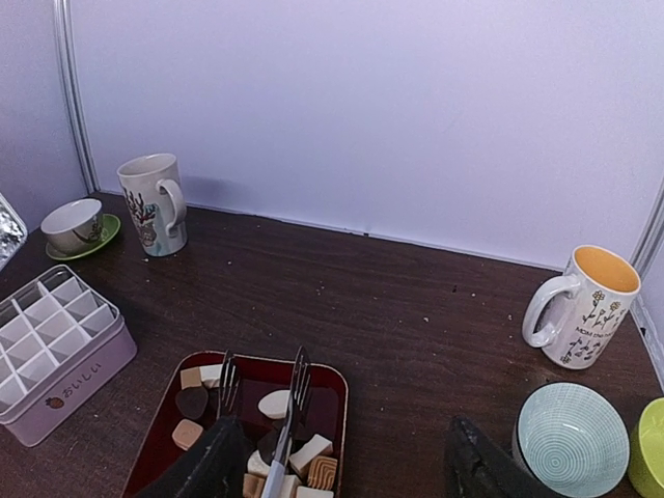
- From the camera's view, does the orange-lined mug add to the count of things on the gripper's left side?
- No
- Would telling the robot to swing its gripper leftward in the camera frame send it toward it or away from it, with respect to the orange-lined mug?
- Away from it
